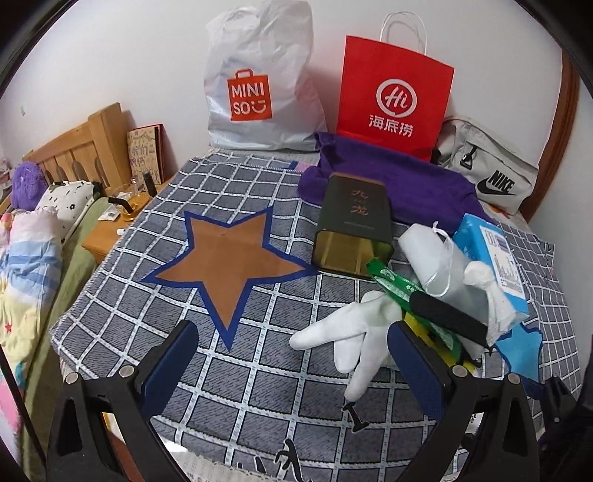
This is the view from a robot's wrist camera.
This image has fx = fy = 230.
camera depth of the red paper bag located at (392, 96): 34 centimeters
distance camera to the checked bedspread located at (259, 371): 18 centimeters
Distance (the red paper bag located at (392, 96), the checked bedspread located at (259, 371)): 50 centimeters
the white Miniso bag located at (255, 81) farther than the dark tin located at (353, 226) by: 9 centimeters
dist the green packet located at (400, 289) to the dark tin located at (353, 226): 8 centimeters
